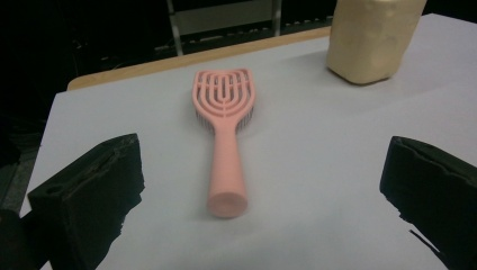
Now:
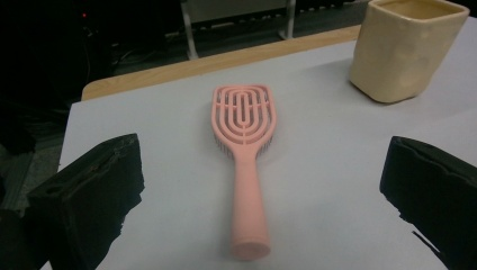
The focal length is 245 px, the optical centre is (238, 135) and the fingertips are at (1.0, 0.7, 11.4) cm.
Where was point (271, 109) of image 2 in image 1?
[250, 87]
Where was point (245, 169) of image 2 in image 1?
[224, 136]
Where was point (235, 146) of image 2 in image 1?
[215, 119]
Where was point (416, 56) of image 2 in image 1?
[384, 35]
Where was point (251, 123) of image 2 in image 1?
[231, 99]
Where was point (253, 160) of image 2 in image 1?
[233, 130]
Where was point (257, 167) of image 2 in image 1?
[236, 137]
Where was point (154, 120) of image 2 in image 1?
[138, 107]
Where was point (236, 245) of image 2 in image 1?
[212, 197]
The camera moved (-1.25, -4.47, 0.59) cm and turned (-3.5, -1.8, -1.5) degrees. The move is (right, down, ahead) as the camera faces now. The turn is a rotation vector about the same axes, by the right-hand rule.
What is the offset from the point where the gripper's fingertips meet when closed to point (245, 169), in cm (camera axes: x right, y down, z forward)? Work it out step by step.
In image 1: (224, 136)
Lens distortion: small
Corrected for the turn = (224, 136) rotated by (3.5, 1.8, 1.5) degrees = (232, 121)
Shift in y = 121 - 169 = -48 px
Pixels from centre = 121 - 135 = -14 px
Depth = (focal length * move down - pixels from centre * move ahead) / shift = (245 * (-4.47) - (-14) * 0.59) / (-48) = (-1095.15 - (-8.26)) / (-48) = -1086.89 / (-48) = 22.6 cm
Right of the camera = (x - centre x) * depth / focal length = (245 - 238) * 22.6 / 245 = 0.6 cm
Down from the camera = (y - centre y) * depth / focal length = (169 - 135) * 22.6 / 245 = 3.1 cm
Offset = (right, down, depth) - fingertips = (0.6, 3.1, 22.6) - (1.0, 0.7, 11.4) = (-0.4, 2.4, 11.2) cm
If I closed now, would that point be between the fingertips? no
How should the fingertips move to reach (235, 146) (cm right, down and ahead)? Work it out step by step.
In image 1: (215, 119)
Lens distortion: small
Corrected for the turn = (215, 119) rotated by (3.5, 1.8, 1.5) degrees = (223, 103)
Shift in y = 103 - 146 = -43 px
Pixels from centre = 103 - 135 = -32 px
Depth = (focal length * move down - pixels from centre * move ahead) / shift = (245 * (-4.47) - (-32) * 0.59) / (-43) = (-1095.15 - (-18.88)) / (-43) = -1076.27 / (-43) = 25.0 cm
Right of the camera = (x - centre x) * depth / focal length = (235 - 238) * 25.0 / 245 = -0.3 cm
Down from the camera = (y - centre y) * depth / focal length = (146 - 135) * 25.0 / 245 = 1.1 cm
Offset = (right, down, depth) - fingertips = (-0.3, 1.1, 25.0) - (1.0, 0.7, 11.4) = (-1.3, 0.4, 13.6) cm
If I closed now, would that point be between the fingertips? no
